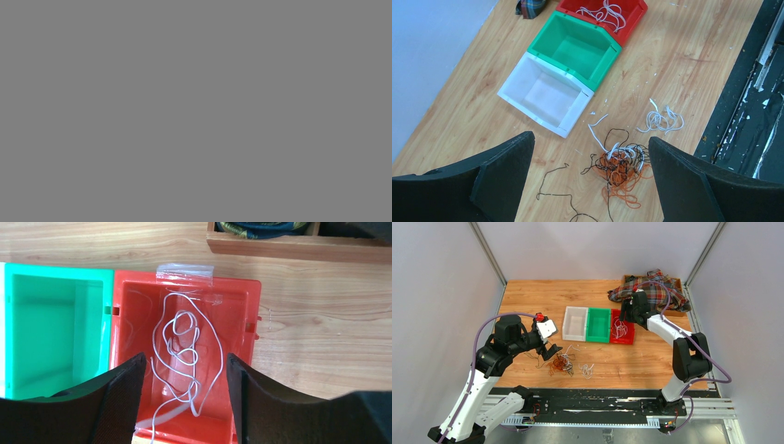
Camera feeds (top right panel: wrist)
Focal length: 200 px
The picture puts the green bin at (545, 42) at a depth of 482 millimeters.
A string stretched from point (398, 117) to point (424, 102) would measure 70 millimeters.
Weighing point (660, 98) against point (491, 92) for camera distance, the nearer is point (660, 98).
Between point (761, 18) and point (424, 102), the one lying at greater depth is point (424, 102).
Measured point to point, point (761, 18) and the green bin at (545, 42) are 485 millimeters apart.
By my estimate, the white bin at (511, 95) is 476 millimeters from the camera.
